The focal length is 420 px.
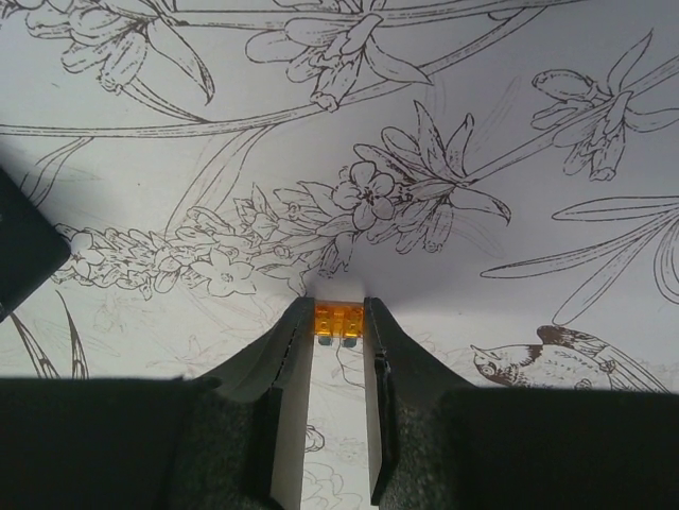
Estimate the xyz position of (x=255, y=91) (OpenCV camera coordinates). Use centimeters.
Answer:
(-2.4, -4.6, 11.4)

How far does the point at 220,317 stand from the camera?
15.6cm

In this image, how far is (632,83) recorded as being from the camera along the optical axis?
0.366ft

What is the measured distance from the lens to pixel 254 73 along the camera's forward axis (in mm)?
112

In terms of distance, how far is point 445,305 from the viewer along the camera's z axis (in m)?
0.151

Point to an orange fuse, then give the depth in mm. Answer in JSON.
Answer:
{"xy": [340, 319], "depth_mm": 149}

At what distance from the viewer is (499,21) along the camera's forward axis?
4.12 inches

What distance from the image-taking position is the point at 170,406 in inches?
1.31

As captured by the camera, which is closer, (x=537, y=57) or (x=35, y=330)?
(x=537, y=57)

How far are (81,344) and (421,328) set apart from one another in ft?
0.440

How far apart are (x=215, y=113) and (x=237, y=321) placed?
0.076m

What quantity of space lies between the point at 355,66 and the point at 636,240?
0.107m

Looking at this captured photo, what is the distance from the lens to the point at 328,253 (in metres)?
0.140

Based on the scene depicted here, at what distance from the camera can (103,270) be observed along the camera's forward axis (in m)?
0.146

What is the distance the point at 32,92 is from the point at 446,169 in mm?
120

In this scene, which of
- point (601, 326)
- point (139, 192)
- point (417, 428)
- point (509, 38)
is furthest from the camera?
point (601, 326)

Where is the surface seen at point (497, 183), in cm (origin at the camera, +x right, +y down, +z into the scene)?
(4.7, -2.3, 12.7)

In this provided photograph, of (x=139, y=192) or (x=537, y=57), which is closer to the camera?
(x=537, y=57)
